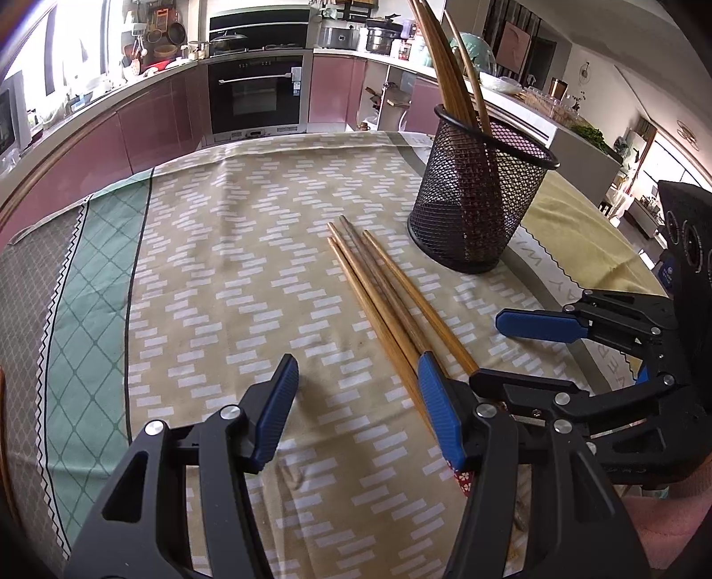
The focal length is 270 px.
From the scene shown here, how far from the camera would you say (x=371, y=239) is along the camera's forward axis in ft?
0.625

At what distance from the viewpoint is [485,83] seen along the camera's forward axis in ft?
2.568

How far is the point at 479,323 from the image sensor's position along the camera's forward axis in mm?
158

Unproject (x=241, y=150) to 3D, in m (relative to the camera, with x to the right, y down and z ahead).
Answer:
(-0.117, -0.139, 0.233)

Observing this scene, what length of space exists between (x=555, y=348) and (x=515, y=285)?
0.058m

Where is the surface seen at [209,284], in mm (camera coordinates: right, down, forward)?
(-89, -2, 148)

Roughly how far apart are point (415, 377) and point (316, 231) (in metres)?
0.119

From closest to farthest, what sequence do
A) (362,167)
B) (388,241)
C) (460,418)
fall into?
(460,418)
(388,241)
(362,167)

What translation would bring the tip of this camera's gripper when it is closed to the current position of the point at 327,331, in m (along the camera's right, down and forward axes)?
(-0.016, -0.012, 0.011)

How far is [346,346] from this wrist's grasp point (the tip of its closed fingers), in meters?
0.011

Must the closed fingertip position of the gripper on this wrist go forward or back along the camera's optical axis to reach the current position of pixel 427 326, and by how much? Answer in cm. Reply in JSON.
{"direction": "forward", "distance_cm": 2.1}

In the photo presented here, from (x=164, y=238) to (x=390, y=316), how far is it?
6.73 inches

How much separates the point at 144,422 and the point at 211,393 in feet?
0.138

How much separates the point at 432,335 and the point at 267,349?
0.293 feet

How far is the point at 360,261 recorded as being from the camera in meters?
0.176

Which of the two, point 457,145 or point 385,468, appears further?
point 457,145

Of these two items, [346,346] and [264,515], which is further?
[346,346]

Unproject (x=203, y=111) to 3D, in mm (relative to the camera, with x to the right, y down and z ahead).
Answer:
(-1210, -1387, 1555)

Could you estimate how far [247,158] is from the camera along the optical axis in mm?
229

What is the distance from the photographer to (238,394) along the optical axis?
0.370ft

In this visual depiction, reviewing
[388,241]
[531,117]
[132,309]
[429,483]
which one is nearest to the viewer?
[429,483]

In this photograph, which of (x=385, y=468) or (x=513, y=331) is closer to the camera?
(x=385, y=468)

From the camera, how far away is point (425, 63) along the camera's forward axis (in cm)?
102.0

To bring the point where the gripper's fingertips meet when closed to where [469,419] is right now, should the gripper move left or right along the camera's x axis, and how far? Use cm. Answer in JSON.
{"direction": "right", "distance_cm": 3.5}

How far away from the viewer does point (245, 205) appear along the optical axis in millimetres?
199

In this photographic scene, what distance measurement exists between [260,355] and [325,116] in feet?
7.930

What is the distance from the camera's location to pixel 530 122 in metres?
0.552
